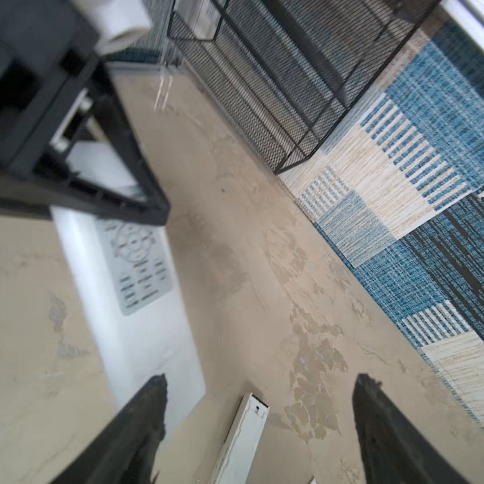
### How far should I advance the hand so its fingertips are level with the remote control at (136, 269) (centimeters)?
Estimated 6.1 cm.

